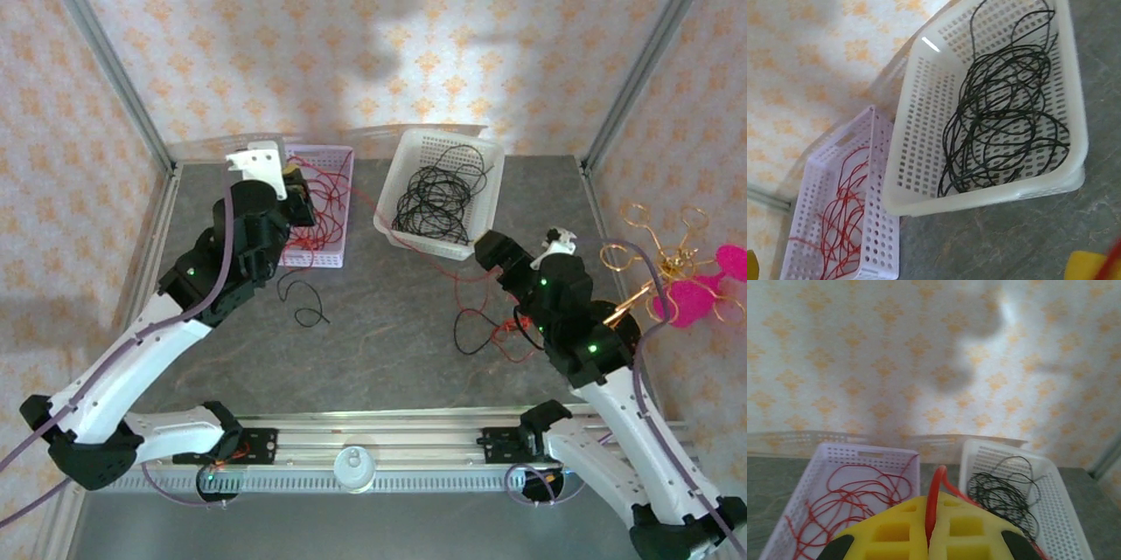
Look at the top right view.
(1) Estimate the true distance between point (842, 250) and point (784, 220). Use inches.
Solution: 17.1 inches
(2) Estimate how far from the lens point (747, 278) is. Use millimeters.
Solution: 83 millimeters
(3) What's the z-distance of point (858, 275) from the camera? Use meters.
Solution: 0.426 meters
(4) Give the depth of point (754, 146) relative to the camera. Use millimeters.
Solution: 778 millimeters
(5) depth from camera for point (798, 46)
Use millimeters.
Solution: 589 millimeters
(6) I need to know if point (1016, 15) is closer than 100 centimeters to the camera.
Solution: yes
